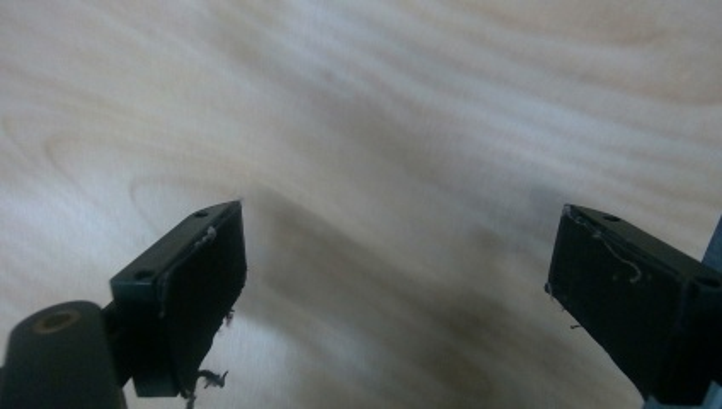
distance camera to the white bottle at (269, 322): Not found.
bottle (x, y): Not in frame.
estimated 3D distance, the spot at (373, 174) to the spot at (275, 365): 65 mm.
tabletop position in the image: (401, 138)
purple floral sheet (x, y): No purple floral sheet in this image.
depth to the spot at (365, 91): 118 mm.
